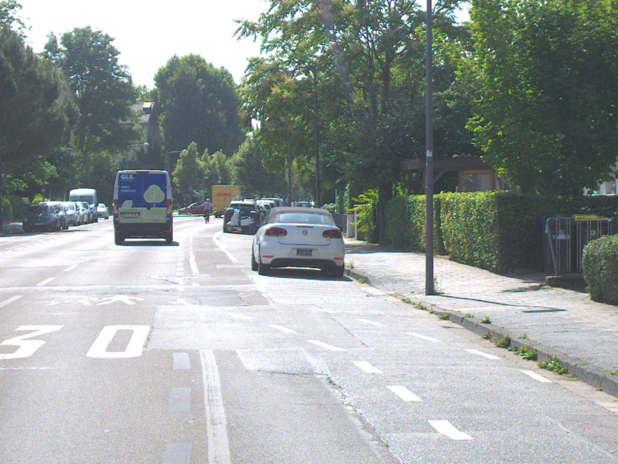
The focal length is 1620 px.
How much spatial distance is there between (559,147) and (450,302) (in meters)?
5.67

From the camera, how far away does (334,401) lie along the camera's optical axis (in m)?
13.1

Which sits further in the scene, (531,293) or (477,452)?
(531,293)

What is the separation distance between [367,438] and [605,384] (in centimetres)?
365

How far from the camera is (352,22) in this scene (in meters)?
49.7

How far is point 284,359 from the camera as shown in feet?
53.0

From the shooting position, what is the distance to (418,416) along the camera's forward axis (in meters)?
12.1

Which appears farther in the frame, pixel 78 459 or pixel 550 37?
pixel 550 37

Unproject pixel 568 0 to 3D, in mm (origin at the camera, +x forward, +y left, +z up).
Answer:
(30676, -4962, 4382)

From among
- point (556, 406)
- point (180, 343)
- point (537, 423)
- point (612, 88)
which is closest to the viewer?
point (537, 423)

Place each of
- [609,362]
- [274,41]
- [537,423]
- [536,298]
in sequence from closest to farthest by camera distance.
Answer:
1. [537,423]
2. [609,362]
3. [536,298]
4. [274,41]

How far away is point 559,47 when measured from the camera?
99.5ft

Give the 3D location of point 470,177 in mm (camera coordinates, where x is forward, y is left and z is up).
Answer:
(45062, -4529, 1518)

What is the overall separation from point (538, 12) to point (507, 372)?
1650 cm

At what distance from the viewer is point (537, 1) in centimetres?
3043

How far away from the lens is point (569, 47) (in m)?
30.4

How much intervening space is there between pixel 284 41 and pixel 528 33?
2433 cm

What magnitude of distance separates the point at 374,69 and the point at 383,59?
2.18 ft

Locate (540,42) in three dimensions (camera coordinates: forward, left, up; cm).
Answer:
(3024, -435, 354)

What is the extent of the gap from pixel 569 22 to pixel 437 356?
49.8ft

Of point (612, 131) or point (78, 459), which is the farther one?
point (612, 131)

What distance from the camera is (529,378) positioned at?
14911 millimetres

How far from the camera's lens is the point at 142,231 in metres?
56.0
